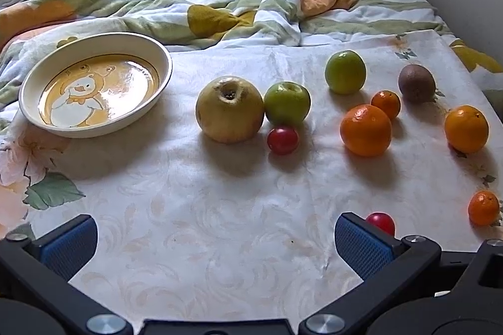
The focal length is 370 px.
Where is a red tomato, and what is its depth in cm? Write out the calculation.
Position in the image: (283, 138)
Edge pixels: (267, 140), (298, 140)
Apparent span = 298 - 267 = 31 px
Physical span ~ 3.2 cm
Depth = focal length * physical span / apparent span = 370 * 3.2 / 31 = 38.2 cm
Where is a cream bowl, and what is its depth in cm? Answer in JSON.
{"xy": [131, 46], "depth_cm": 48.7}
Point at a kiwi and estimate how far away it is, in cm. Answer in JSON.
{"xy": [416, 82], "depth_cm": 40.4}
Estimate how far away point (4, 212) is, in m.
0.328
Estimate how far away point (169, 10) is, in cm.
87.4
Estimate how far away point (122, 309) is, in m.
0.265
